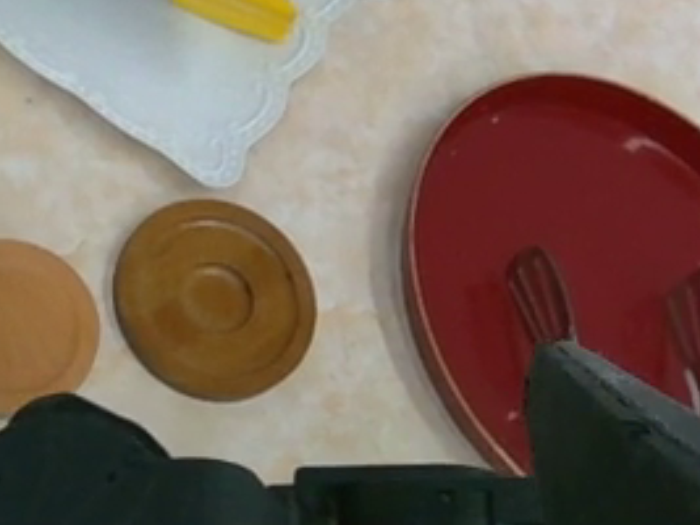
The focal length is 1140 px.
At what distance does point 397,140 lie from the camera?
69.6cm

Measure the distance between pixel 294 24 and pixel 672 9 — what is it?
13.03 inches

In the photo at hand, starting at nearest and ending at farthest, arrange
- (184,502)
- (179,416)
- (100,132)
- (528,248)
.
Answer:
(184,502) → (179,416) → (100,132) → (528,248)

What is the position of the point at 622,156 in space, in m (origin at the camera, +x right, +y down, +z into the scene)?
(0.176, -0.071, 0.775)

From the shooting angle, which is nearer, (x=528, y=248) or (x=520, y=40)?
(x=528, y=248)

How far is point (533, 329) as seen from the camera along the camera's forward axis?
67.3 centimetres

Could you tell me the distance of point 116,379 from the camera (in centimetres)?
55.3

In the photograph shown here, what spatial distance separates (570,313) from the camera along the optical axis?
69.3 cm

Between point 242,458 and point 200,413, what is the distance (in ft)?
0.100

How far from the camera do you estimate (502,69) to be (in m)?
0.761

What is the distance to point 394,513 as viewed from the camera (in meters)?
0.290

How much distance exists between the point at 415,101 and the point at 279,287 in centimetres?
17.5

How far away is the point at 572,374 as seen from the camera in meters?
0.135

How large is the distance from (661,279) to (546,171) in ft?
0.325

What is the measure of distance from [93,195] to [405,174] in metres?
0.196

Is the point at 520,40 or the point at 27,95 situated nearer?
the point at 27,95

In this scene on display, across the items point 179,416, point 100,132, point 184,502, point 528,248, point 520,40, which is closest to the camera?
point 184,502

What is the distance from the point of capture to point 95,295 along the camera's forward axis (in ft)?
1.858

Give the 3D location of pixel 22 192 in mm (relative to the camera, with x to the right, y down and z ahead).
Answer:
(-170, -36, 569)

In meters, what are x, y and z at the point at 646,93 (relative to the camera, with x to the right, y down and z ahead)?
(0.190, -0.111, 0.770)

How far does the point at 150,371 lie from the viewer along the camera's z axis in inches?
22.11

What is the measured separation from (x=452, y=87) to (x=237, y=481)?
532mm

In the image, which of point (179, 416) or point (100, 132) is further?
point (100, 132)
